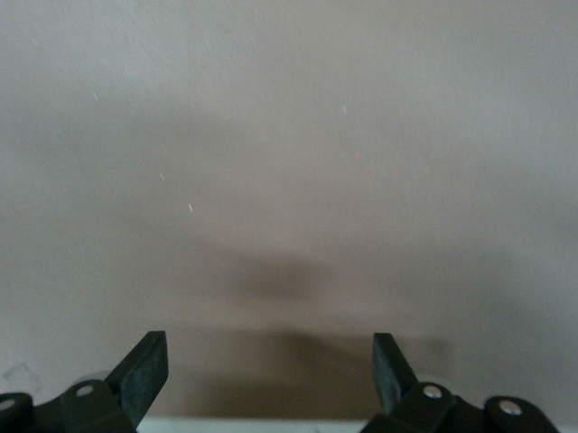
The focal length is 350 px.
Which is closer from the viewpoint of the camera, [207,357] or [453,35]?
[453,35]

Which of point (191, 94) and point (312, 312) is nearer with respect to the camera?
point (191, 94)

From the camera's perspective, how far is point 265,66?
19.8cm

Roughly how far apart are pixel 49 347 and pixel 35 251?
0.069m

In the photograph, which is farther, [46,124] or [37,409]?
[46,124]

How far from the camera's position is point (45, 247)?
22.2 centimetres

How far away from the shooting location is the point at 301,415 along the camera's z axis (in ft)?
0.803

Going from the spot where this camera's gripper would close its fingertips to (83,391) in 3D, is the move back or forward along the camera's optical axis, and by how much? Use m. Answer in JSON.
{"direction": "back", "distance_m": 0.061}

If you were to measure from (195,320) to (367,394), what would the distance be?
0.128 meters

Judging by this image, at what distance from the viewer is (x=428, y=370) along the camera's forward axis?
0.236 metres

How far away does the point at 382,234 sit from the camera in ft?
0.712

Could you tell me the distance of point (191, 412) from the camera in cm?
24.5

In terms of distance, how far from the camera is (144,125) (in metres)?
0.205

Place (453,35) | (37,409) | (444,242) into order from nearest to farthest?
(37,409)
(453,35)
(444,242)

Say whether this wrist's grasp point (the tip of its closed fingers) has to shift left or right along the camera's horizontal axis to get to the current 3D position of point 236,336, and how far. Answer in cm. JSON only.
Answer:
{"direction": "left", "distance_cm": 2.7}

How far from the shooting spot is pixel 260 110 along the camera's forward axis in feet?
0.665

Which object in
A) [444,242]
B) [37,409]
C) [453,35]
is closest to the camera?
[37,409]

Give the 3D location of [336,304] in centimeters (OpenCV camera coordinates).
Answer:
(2.9, 5.5, 22.7)

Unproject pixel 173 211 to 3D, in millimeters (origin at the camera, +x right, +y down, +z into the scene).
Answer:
(-73, -5, 216)

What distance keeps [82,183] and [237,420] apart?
0.626 ft

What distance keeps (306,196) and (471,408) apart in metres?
0.137

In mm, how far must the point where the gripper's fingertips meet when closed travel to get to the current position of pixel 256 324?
68

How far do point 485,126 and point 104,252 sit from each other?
245 millimetres

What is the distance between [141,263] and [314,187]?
12.1 centimetres

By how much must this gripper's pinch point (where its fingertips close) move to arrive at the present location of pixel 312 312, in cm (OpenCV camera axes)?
(2.3, -0.2, 6.4)

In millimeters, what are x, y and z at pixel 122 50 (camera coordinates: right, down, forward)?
(-96, -97, 197)

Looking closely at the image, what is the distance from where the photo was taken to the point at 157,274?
22.5 centimetres
